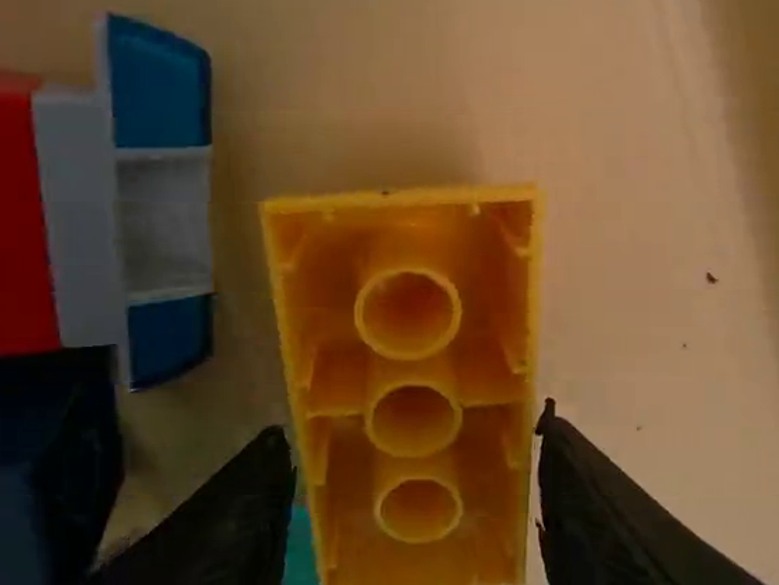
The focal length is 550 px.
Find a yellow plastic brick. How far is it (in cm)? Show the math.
Pixel: (414, 382)
Endpoints: (288, 385), (533, 385)
Size in pixels = 533 - 288 = 245 px
Physical size ≈ 3.4 cm
Distance from the camera = focal length · physical size / size in pixels = 550 · 3.4 / 245 = 7.6 cm
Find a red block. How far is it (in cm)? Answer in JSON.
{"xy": [0, 224], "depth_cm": 6.5}
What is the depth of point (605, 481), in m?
0.070
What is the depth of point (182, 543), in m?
0.058
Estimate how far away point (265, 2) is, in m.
0.078
